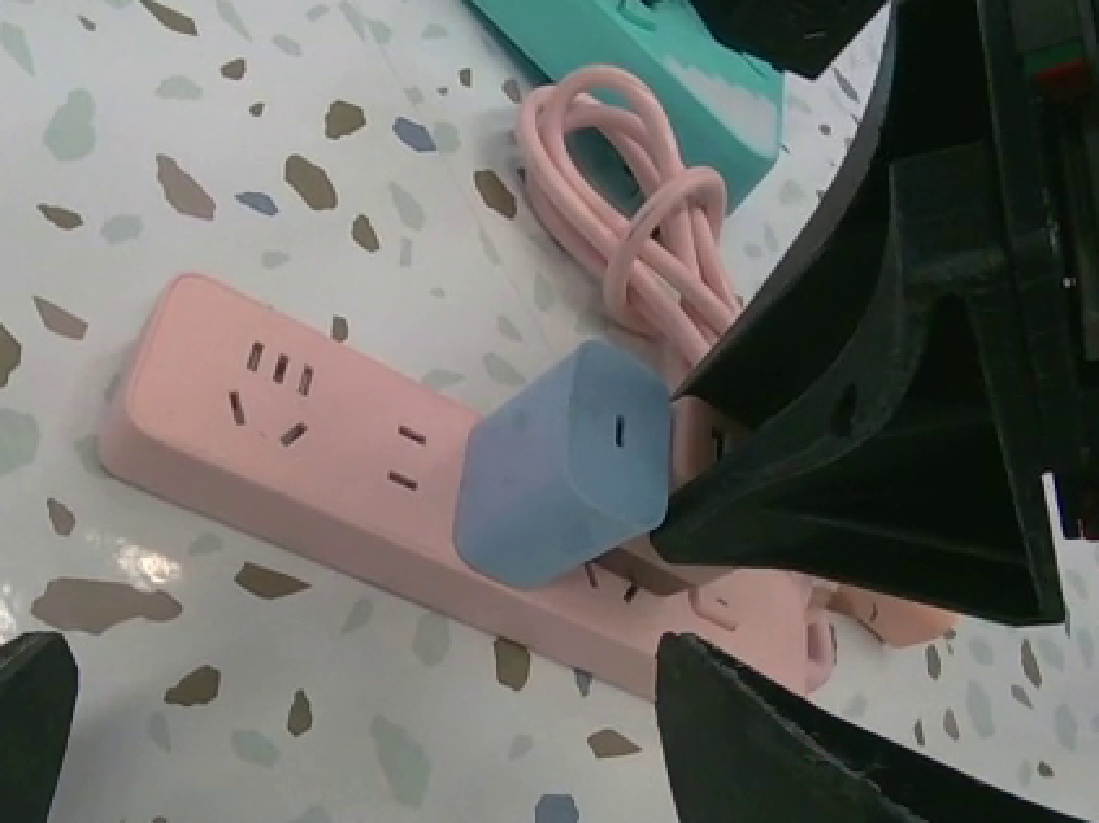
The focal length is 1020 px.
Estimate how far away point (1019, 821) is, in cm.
8.0
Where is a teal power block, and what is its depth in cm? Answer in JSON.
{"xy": [565, 22], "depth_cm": 34.4}
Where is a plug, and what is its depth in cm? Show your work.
Position in the image: (570, 463)
Endpoints: (459, 555), (665, 401)
Size in pixels = √((665 - 459)² + (555 - 401)²) = 257 px
True size ≈ 5.7 cm
Depth = focal length × true size / size in pixels = 1020 × 5.7 / 257 = 22.6 cm
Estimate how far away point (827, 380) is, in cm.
17.3
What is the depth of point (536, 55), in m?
0.356
